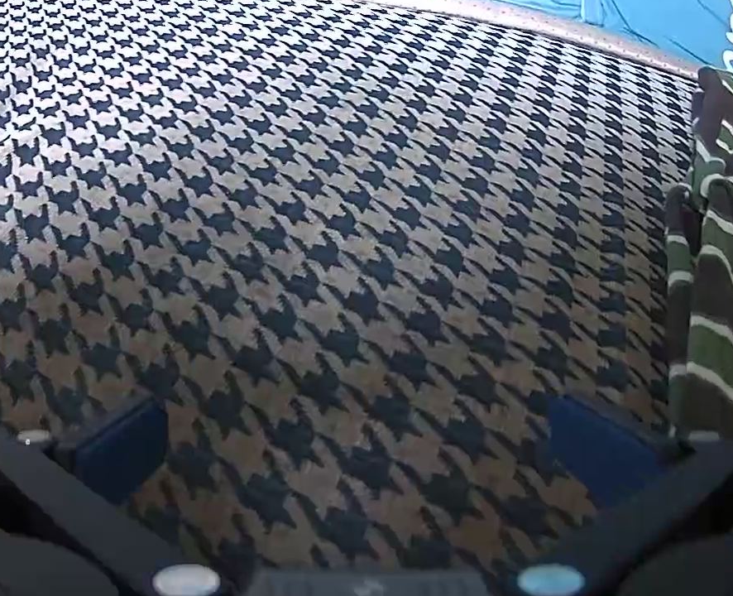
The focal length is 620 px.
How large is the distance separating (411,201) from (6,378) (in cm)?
19.6

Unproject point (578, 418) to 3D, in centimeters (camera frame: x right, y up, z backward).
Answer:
(4.5, -2.6, -12.5)

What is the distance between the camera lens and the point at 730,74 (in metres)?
0.389

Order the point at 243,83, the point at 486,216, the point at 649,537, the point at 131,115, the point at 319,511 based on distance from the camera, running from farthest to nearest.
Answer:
the point at 243,83 > the point at 131,115 > the point at 486,216 > the point at 319,511 > the point at 649,537

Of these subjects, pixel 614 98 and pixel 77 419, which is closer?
pixel 77 419

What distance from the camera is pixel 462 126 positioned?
35.0cm

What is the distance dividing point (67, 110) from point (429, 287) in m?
0.237

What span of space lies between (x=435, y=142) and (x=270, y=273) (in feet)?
0.467

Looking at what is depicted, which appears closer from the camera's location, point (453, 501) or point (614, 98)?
point (453, 501)

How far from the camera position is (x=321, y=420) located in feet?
0.637

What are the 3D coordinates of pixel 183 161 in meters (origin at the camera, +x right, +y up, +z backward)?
(-0.092, 0.068, -0.295)

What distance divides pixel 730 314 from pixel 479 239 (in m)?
0.117

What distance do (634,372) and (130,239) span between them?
0.693 feet

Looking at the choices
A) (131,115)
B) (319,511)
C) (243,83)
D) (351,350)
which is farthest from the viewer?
(243,83)

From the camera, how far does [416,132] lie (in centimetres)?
34.1

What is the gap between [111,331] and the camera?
21.0 cm

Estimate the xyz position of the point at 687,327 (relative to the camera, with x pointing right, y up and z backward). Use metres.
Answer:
(0.131, -0.014, -0.229)

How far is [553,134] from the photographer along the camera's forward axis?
0.353 metres

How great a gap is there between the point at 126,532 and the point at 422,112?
328mm

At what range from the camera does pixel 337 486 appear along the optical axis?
178 millimetres

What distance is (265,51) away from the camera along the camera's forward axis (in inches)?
15.80

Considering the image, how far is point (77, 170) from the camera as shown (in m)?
0.278
